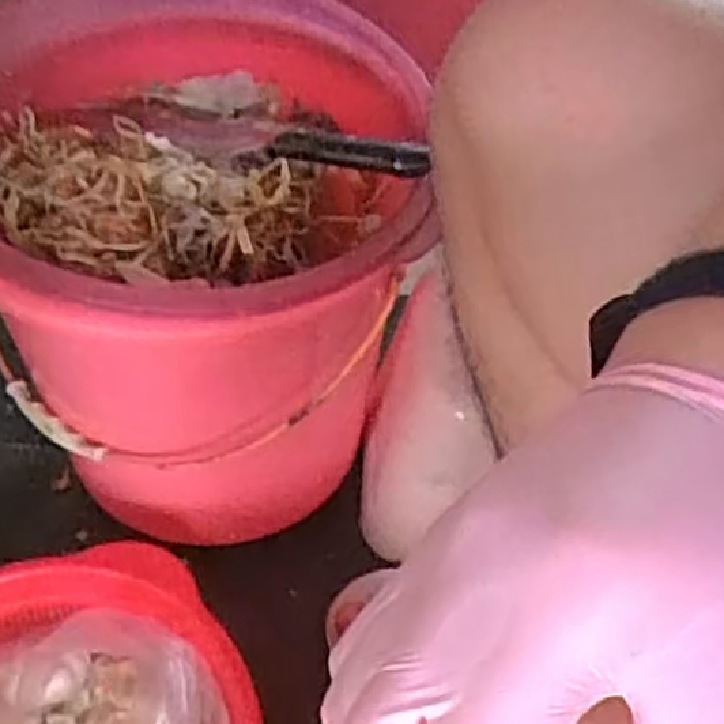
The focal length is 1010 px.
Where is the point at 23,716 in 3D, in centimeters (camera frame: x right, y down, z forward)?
(-23.1, 24.2, 69.3)

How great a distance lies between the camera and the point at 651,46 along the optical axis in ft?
1.310

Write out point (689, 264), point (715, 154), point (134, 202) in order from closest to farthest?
1. point (689, 264)
2. point (715, 154)
3. point (134, 202)

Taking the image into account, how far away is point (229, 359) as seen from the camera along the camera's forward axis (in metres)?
0.599

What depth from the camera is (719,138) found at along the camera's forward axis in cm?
38.7

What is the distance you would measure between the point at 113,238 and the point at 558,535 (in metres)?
0.452

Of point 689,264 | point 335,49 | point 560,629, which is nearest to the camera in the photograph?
point 560,629

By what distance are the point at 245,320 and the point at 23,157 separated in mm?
202

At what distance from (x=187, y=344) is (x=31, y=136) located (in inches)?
7.66

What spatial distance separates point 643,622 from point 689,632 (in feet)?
0.037

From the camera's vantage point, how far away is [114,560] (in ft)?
2.275

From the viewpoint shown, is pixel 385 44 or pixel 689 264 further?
pixel 385 44

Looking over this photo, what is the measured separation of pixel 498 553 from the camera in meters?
0.199

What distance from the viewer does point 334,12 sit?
2.465 ft

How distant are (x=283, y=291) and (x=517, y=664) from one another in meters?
0.397

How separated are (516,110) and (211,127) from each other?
39.8 centimetres

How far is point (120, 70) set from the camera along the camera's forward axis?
0.824 metres

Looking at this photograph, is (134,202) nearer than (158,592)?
Yes

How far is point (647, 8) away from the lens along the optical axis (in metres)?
0.412

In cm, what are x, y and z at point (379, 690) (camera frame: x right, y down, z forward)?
(0.3, 6.5, 19.9)

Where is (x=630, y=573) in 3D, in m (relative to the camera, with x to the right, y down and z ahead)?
(0.052, 0.041, 0.196)

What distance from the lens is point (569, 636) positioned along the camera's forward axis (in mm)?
191

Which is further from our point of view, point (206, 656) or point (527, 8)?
point (206, 656)
